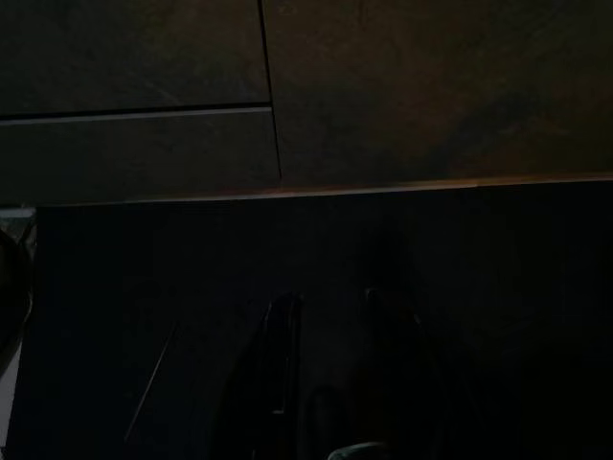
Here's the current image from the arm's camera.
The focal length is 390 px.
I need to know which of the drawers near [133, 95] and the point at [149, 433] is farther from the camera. point at [149, 433]
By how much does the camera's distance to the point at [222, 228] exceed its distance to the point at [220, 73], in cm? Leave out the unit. 37.2
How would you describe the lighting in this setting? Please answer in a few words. Very dim, almost dark
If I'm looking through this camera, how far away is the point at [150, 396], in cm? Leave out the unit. 65.3
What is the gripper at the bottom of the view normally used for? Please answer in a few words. Grasping and holding objects
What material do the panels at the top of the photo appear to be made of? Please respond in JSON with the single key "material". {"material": "wood or wood-effect laminate"}
